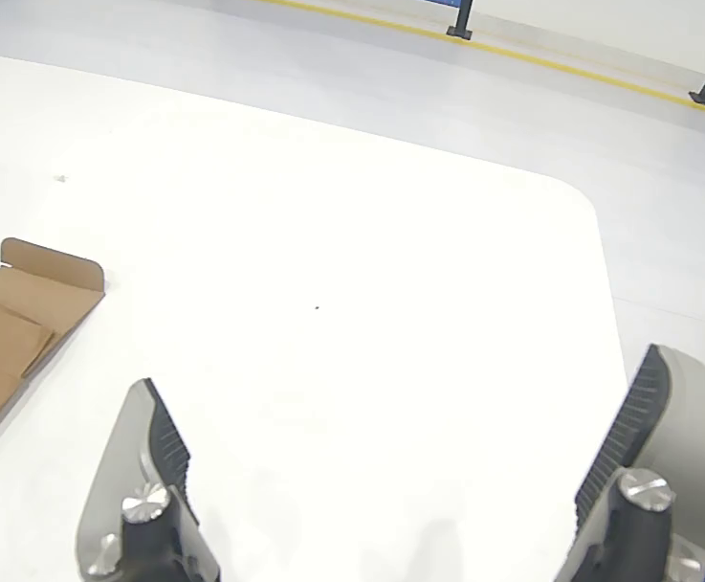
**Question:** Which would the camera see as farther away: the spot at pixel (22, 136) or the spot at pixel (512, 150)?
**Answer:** The spot at pixel (512, 150).

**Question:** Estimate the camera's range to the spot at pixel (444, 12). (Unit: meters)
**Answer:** 2.78 metres.

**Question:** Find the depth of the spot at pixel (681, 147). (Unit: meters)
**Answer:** 2.19 metres.

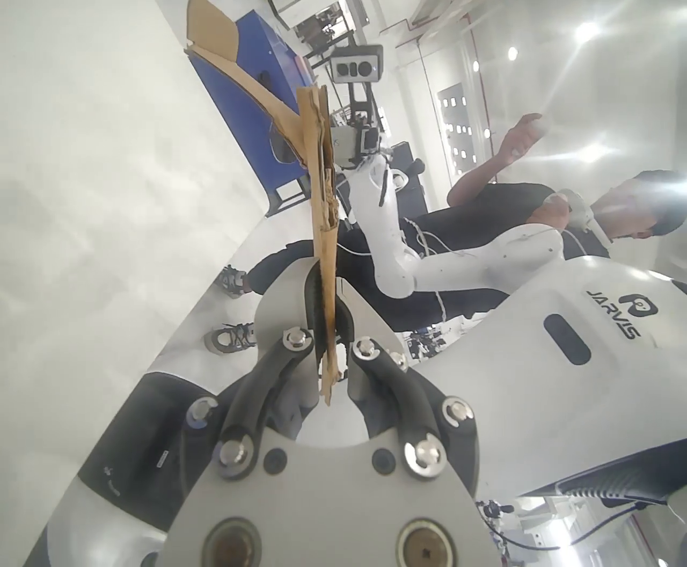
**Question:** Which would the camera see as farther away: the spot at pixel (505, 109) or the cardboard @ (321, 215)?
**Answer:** The spot at pixel (505, 109).

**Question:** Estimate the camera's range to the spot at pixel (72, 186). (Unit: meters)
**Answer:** 0.25 metres.

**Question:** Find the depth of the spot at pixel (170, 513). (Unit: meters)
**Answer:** 0.50 metres.

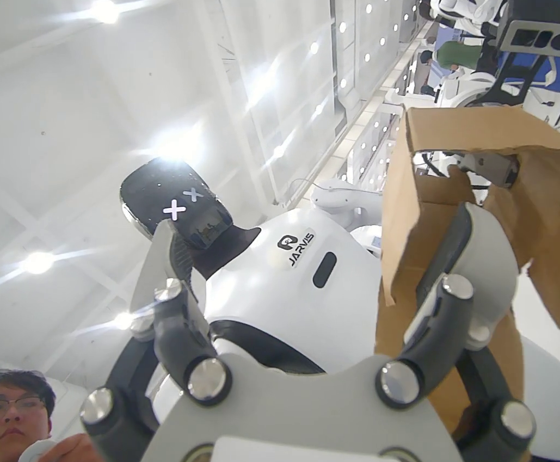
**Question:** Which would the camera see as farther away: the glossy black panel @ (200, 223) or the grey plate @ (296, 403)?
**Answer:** The glossy black panel.

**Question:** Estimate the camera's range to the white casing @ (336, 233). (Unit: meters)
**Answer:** 0.48 metres.

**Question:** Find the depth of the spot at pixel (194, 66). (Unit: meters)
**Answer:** 3.48 metres.

